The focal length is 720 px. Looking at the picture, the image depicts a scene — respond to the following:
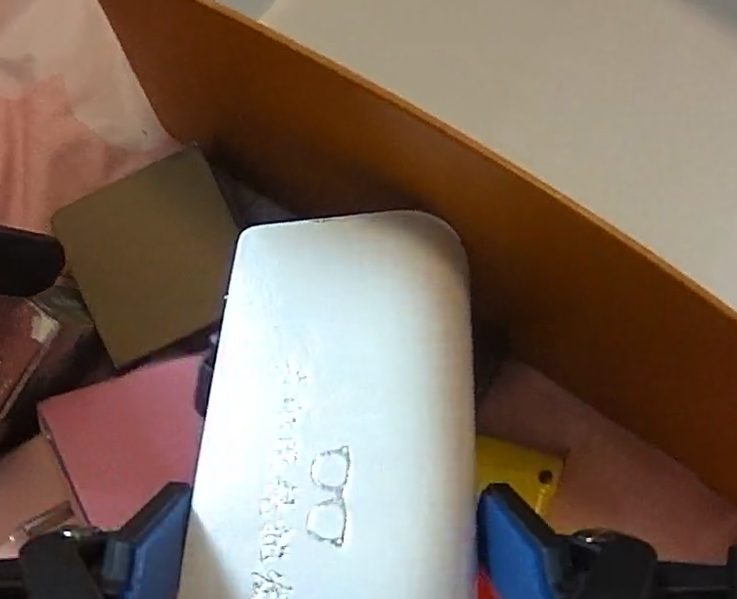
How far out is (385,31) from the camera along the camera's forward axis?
10.97 inches

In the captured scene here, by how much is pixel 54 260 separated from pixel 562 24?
0.22 meters

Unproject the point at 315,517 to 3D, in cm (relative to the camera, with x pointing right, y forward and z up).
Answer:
(-0.8, 11.1, -3.4)

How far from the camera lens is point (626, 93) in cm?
28.0

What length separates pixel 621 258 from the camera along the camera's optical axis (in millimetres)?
144

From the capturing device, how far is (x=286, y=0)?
278 mm

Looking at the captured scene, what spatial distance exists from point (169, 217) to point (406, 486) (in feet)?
0.37

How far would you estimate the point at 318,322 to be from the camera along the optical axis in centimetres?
13.1

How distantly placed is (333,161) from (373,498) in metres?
0.10

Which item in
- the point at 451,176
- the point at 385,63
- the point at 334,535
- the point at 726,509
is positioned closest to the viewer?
the point at 334,535

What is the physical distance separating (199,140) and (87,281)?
0.233 ft

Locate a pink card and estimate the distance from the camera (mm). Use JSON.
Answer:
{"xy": [116, 448], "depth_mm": 175}

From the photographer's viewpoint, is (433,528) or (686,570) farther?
(433,528)

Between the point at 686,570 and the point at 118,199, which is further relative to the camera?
the point at 118,199

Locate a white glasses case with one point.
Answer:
[342,428]

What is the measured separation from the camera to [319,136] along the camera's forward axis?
0.584ft

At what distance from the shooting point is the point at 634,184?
26.9 cm

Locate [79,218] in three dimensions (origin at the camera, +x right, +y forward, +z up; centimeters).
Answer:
(-8.0, 19.3, 2.3)

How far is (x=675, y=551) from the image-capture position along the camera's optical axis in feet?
0.76
